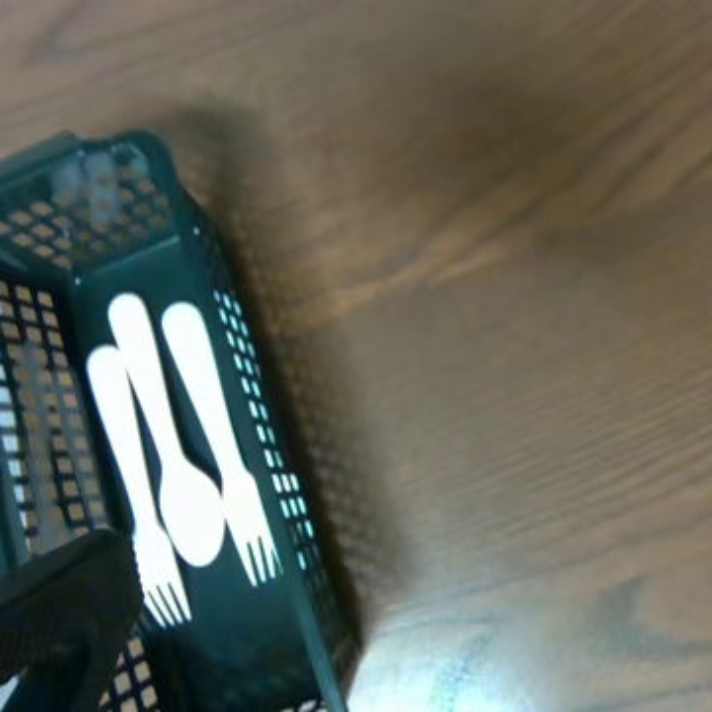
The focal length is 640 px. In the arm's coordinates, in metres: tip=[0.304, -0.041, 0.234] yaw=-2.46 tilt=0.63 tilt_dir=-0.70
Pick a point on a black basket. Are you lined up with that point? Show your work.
Black basket: pixel (80, 228)
Going straight down, the gripper lands at: (497, 506)
Error right in the picture ≈ -0.218 m
Error up in the picture ≈ 0.145 m
Picture right, in the arm's axes = (cos(yaw), sin(yaw)) = (cos(-2.46), sin(-2.46)) = (-0.777, -0.630)
Picture up, in the arm's axes = (-sin(yaw), cos(yaw)) = (0.630, -0.777)
Move = error right · picture right + error up · picture up = -0.218 · (-0.777, -0.630) + 0.145 · (0.630, -0.777) = (0.261, 0.025) m
New position = tip + move = (0.304, -0.041) + (0.261, 0.025) = (0.565, -0.016) m
Length of the move = √(0.261² + 0.025²) = 0.262 m
Lined up (within 0.02 m)? 0.262 ≥ 0.02, so no
